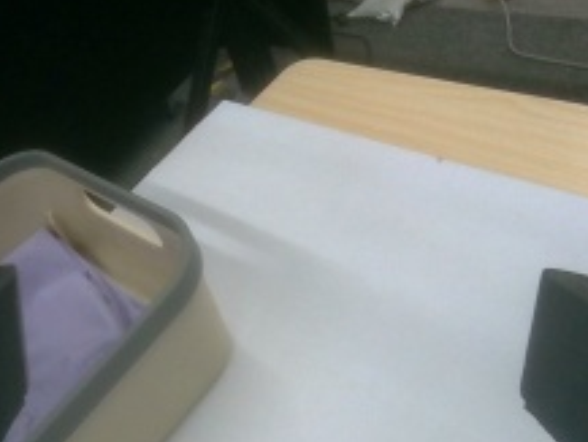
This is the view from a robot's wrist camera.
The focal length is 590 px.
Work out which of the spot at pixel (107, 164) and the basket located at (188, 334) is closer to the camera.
the basket located at (188, 334)
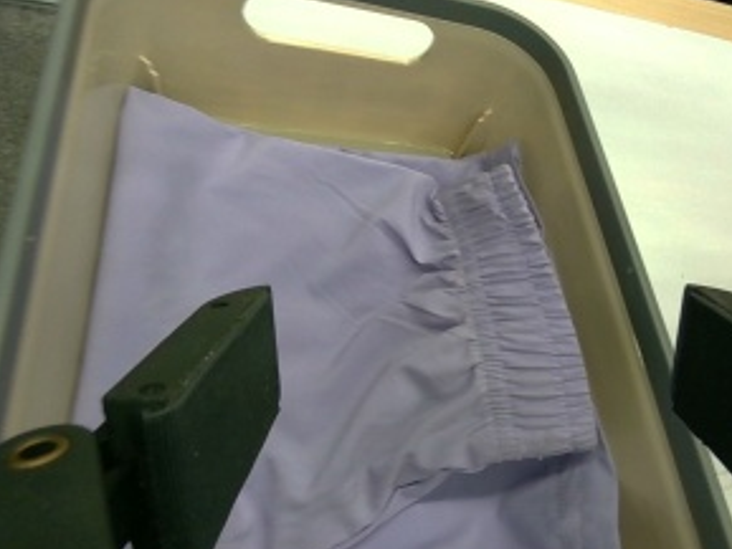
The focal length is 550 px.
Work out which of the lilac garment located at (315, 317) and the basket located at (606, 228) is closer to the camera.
the basket
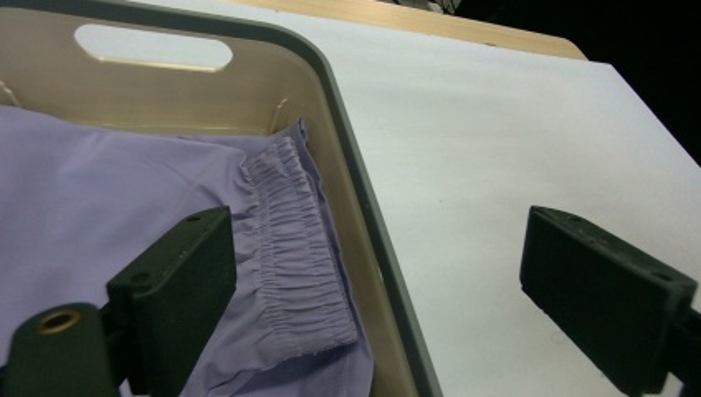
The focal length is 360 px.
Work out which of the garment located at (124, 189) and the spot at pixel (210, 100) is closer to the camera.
the garment located at (124, 189)
